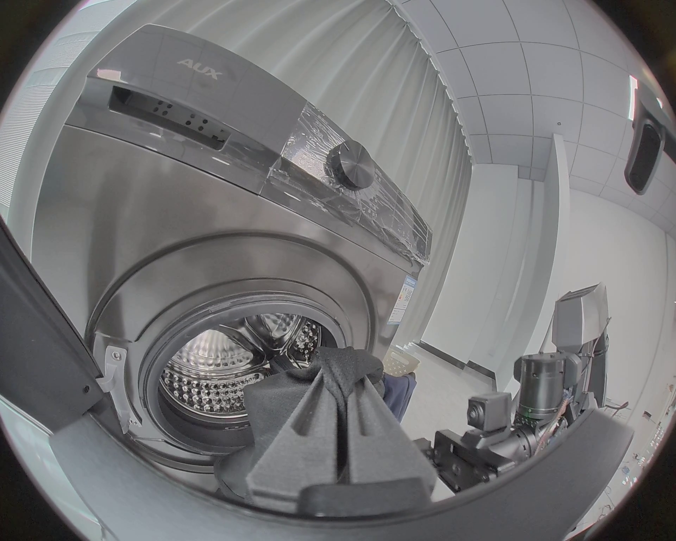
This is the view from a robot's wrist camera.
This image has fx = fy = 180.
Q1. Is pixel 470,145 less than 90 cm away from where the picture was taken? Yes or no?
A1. no

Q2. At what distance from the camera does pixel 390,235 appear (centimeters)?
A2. 27.1 cm

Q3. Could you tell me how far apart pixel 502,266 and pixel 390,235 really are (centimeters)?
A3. 242.2 cm

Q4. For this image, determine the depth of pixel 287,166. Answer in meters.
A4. 0.149 m

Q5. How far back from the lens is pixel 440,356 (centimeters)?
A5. 201.7 cm

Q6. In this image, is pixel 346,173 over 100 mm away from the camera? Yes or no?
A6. yes

